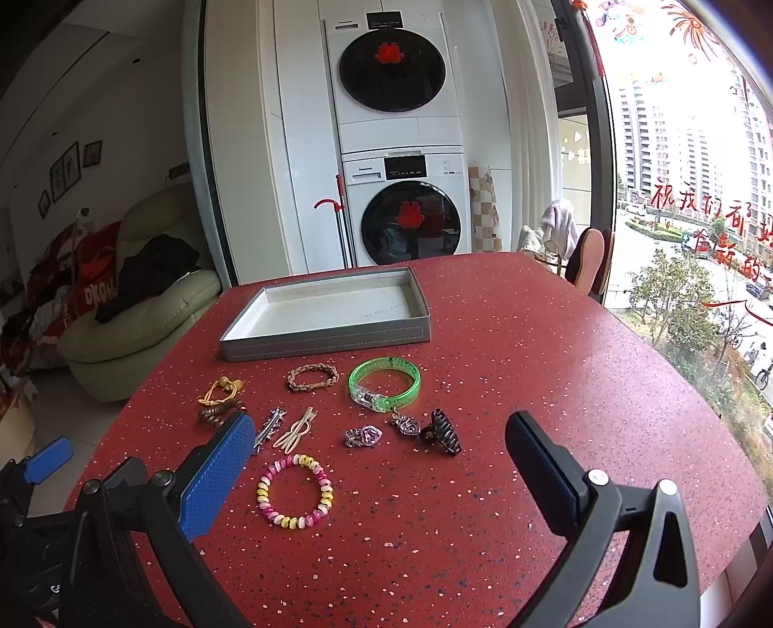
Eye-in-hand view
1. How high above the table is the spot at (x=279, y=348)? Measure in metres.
0.016
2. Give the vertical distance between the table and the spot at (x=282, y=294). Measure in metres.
0.017
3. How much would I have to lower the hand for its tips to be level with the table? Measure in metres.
0.110
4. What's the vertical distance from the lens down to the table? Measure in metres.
0.205
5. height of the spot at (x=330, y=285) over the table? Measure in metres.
0.020
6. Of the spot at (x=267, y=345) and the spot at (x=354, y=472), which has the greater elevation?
spot at (x=267, y=345)
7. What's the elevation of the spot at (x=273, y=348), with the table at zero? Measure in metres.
0.017
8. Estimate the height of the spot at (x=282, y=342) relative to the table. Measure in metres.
0.025
